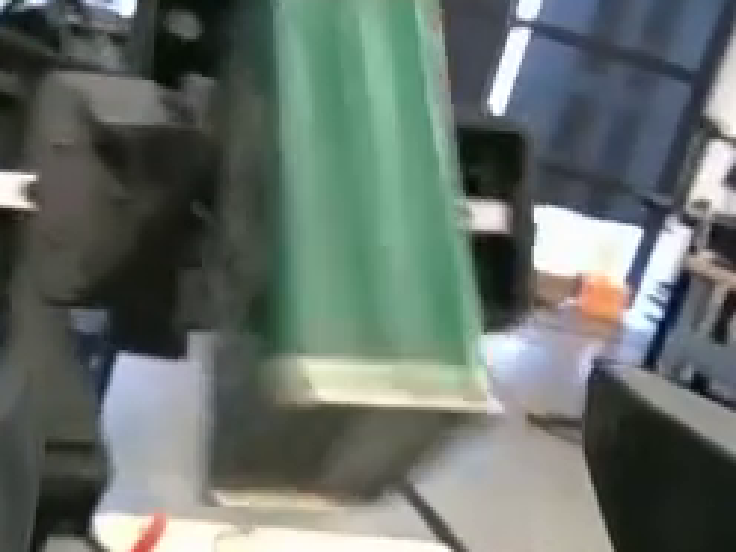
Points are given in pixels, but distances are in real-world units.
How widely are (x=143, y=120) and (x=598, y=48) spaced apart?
4.713 meters

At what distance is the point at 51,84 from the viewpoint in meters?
0.237

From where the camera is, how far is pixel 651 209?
4798 millimetres

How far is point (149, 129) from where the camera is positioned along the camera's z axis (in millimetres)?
225

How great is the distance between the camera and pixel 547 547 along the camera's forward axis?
301.0 cm

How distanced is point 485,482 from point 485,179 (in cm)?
316.7

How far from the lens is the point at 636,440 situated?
0.328 feet

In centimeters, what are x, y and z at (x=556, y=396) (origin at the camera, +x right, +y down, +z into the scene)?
(80.8, 52.3, 438.1)

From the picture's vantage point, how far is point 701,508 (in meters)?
0.089

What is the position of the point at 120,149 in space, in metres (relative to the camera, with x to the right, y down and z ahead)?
(-0.061, -0.031, 0.231)

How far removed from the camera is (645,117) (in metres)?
4.809

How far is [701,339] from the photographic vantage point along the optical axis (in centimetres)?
387.8

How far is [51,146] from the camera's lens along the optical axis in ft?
0.777

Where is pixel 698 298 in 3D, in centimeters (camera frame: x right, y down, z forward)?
(126.2, 8.3, 392.2)
